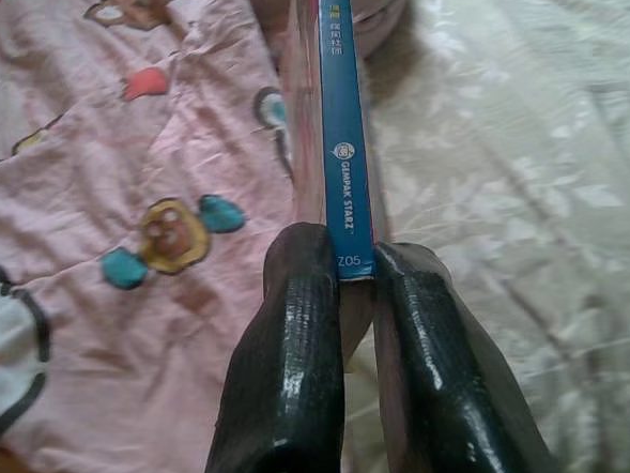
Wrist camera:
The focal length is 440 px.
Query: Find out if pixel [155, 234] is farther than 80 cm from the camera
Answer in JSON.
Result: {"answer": false}
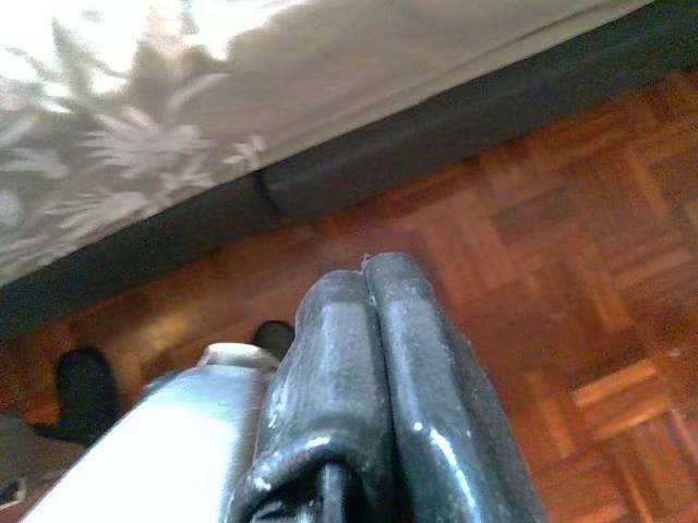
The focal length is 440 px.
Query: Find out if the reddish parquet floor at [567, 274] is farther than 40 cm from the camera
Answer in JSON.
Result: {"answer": true}
